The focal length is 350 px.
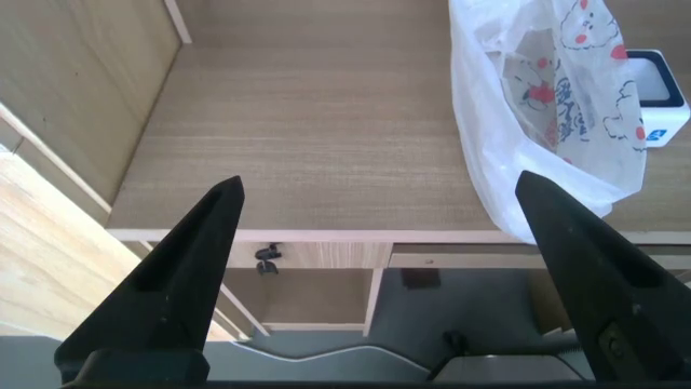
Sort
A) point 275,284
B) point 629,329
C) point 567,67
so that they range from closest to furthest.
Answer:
point 629,329 → point 567,67 → point 275,284

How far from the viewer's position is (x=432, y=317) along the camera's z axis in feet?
3.40

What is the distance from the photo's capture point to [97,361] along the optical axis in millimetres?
65

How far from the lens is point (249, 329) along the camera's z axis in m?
0.96

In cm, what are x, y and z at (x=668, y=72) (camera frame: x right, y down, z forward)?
(39.0, -15.9, 43.3)

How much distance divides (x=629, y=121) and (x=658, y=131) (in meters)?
0.16

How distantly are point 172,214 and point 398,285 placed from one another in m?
0.81

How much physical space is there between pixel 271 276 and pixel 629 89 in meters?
0.84

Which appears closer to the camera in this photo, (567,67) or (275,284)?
(567,67)

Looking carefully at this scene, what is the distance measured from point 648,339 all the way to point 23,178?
435mm

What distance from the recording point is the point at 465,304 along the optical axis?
41.62 inches

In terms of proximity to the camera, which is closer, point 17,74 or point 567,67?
point 17,74

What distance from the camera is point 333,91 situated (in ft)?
1.65

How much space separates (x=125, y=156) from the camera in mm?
428

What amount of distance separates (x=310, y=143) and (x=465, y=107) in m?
0.19

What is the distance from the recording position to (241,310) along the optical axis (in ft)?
2.56

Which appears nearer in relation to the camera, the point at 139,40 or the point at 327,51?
the point at 139,40

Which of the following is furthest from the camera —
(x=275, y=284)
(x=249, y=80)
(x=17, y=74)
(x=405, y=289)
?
(x=405, y=289)

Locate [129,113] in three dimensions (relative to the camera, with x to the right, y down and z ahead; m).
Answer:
(-0.262, -0.109, 0.434)

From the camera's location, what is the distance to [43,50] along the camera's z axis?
0.31 m

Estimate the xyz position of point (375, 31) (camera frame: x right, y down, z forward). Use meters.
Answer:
(0.049, -0.278, 0.580)

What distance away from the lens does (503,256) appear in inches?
18.84

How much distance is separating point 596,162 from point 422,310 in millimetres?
784
